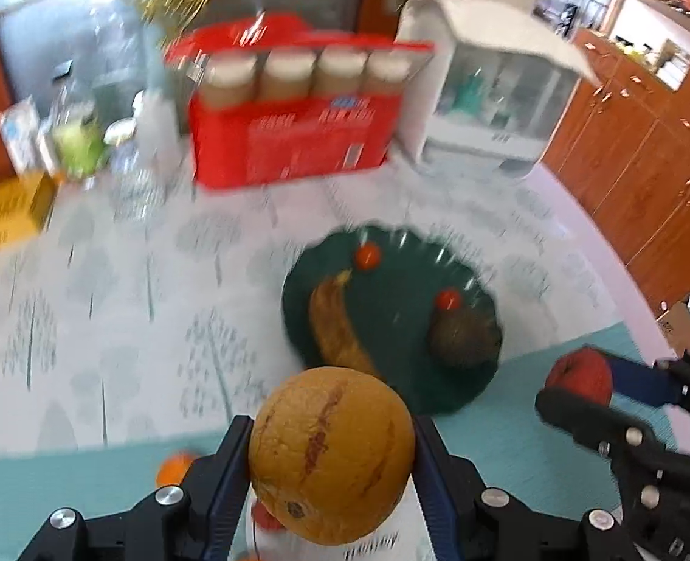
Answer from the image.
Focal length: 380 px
Question: When you look at this picture and think about how far things are from the camera, which would you say is nearer, point (171, 154) or point (107, 383)?
Answer: point (107, 383)

Question: When you look at this picture and think about how far things are from the camera, which would you say is nearer, point (110, 318) or point (89, 239)?
Answer: point (110, 318)

Question: When you look at this picture and think about how far things are from the camera, which would you say is nearer, point (464, 437) or point (131, 459)?
Answer: point (131, 459)

Question: depth from camera for point (183, 300)
Use cm.
Answer: 37.7 cm

Question: Distance of point (107, 383) relative to point (110, 318), in cm?
Answer: 7.6 cm

